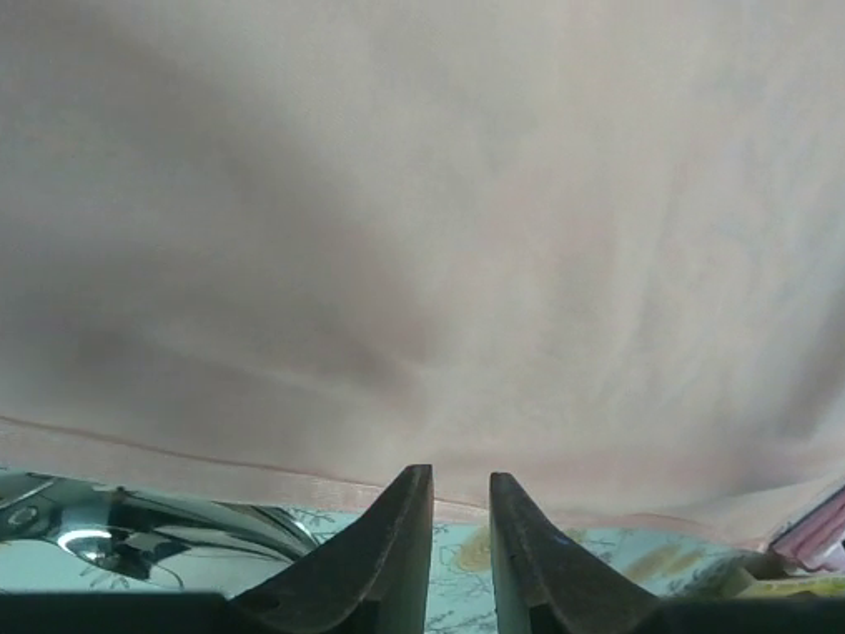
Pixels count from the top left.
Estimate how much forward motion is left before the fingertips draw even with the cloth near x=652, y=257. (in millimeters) 61
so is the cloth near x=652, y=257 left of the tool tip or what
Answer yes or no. no
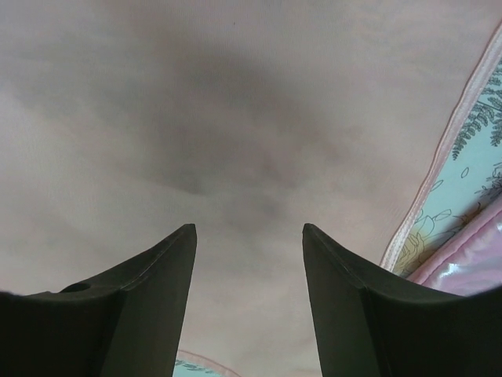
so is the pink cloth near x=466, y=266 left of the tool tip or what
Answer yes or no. no
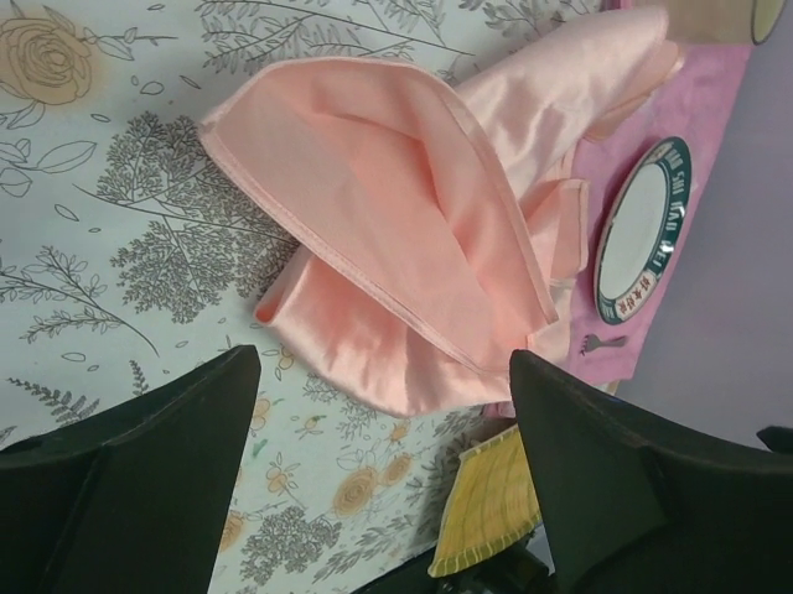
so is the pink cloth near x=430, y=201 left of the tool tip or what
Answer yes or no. no
